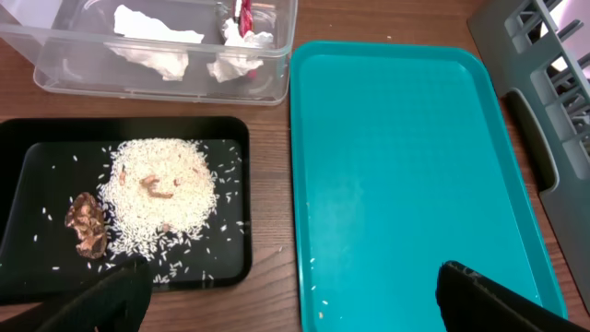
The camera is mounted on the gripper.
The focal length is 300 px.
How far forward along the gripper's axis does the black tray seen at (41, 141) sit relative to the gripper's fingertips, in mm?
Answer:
252
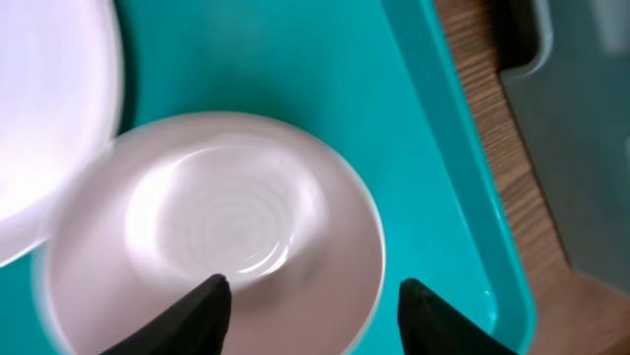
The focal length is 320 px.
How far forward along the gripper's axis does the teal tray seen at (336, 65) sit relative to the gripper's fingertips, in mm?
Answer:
90
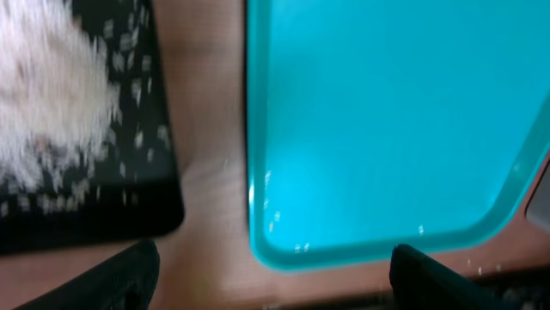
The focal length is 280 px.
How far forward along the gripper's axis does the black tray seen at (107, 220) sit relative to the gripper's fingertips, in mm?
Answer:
107
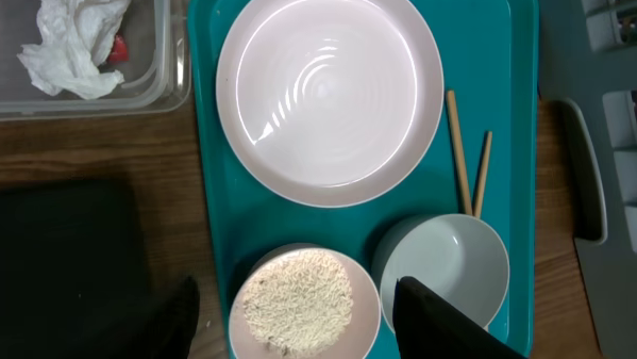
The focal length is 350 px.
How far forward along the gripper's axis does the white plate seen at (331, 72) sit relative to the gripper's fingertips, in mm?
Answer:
221
